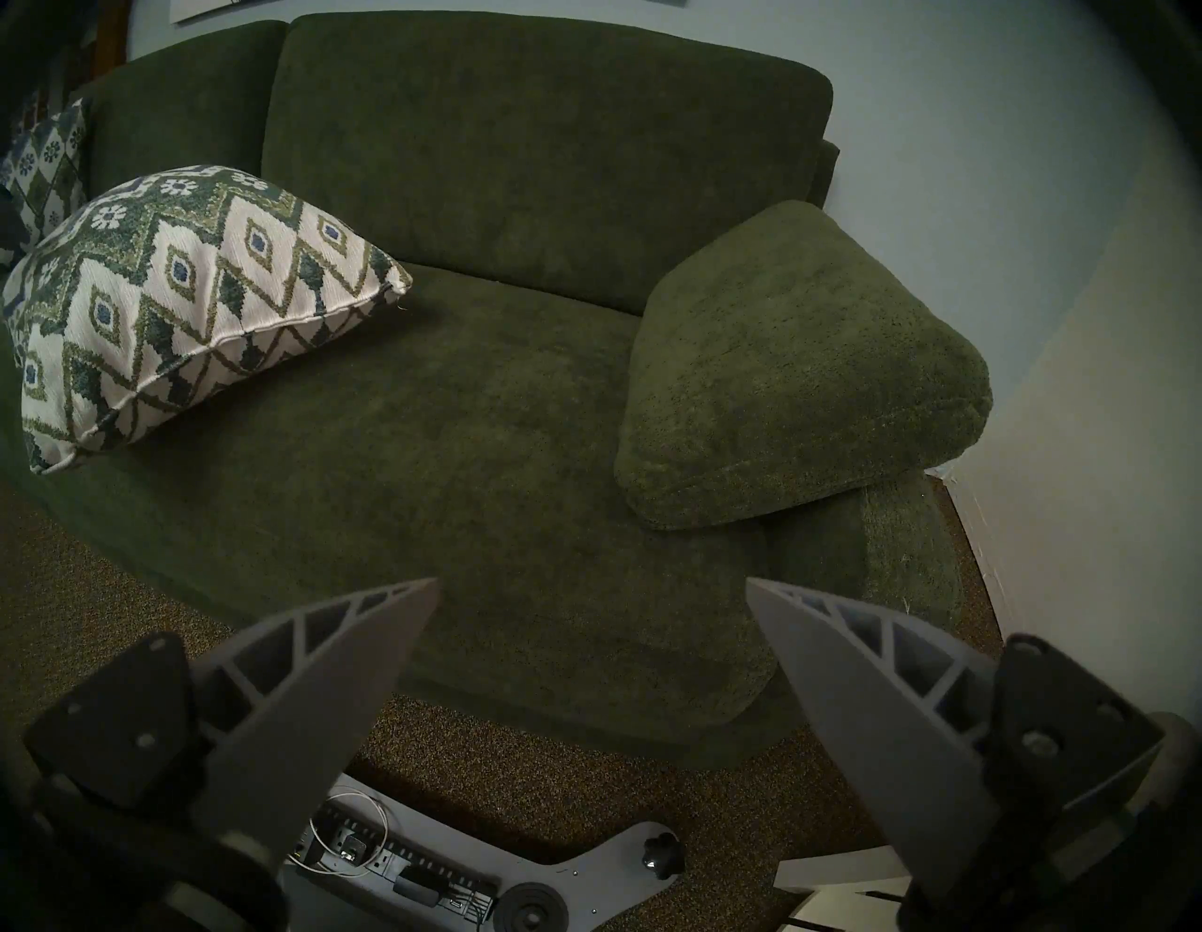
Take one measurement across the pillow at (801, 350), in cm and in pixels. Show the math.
Real size: about 25.1 cm
Edge pixels: (627, 401), (930, 313)
Size in the image = sqrt((930 - 627)^2 + (401 - 313)^2) = 316 px
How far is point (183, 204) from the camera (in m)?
0.38
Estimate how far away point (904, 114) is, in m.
0.81
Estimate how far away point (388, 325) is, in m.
0.61
